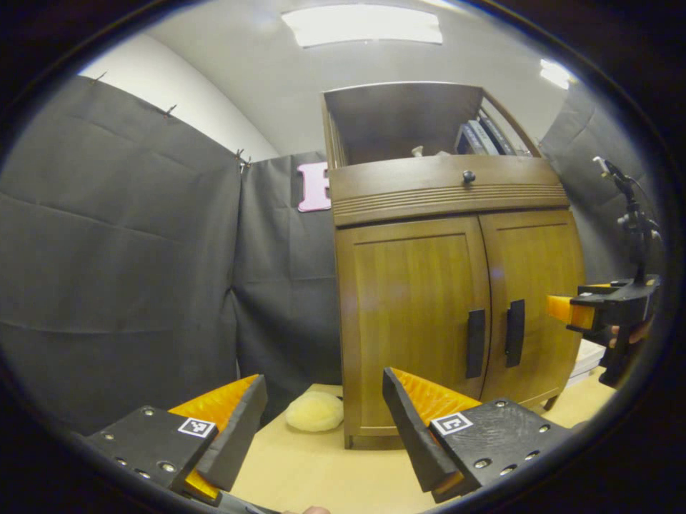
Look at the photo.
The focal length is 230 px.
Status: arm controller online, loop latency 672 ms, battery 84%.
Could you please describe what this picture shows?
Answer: A wide-angle view from a gripper shows a brown wooden cabinet with two closed doors on a light tabletop, surrounded by dark fabric curtains, with another gripper at the right.
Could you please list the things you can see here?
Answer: I can see a wooden cabinet, some books, a pale yellow rounded object, a pink letter shape, dark curtains, ceiling lights and black and orange grippers.
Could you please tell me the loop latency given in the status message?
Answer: 672 ms
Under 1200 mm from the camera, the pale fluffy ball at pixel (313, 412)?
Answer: yes
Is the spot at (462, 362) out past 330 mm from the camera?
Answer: yes
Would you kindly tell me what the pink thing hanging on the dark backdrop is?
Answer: It appears to be a pink letter, partly hidden from view.
